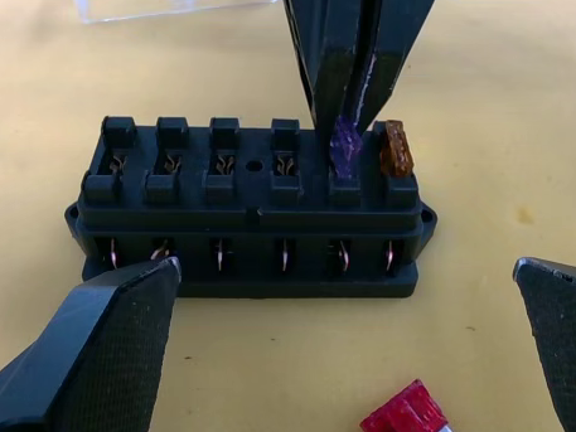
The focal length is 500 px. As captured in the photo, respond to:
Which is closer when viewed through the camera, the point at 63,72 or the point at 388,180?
the point at 388,180

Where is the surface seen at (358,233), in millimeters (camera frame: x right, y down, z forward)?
(19, 5, 136)

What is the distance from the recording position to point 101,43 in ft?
0.76

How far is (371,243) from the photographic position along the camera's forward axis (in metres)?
0.14

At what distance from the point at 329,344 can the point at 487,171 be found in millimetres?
88

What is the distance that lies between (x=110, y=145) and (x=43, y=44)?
0.12 meters

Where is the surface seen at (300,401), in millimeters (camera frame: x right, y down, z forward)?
(3, 48, 128)

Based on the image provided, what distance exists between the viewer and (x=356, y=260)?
0.467ft

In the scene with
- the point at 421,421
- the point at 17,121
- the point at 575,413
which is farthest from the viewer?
the point at 17,121

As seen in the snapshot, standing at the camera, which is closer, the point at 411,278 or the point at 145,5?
the point at 411,278

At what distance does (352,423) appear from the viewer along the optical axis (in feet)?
0.41

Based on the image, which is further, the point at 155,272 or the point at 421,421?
the point at 421,421

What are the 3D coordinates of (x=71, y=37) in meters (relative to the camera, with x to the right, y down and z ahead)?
(-0.100, -0.082, 0.234)

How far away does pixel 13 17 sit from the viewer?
245 mm

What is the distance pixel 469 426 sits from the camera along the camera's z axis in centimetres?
12.1

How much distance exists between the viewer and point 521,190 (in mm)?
171

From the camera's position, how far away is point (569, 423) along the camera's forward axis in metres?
0.08

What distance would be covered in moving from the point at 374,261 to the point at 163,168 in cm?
6.7

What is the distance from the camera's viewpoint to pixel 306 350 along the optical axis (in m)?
0.14

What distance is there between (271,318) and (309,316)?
1.1cm

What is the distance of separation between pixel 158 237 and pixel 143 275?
2.20 inches

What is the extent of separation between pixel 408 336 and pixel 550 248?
2.26 inches

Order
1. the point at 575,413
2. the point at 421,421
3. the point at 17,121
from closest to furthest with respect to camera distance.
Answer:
the point at 575,413, the point at 421,421, the point at 17,121
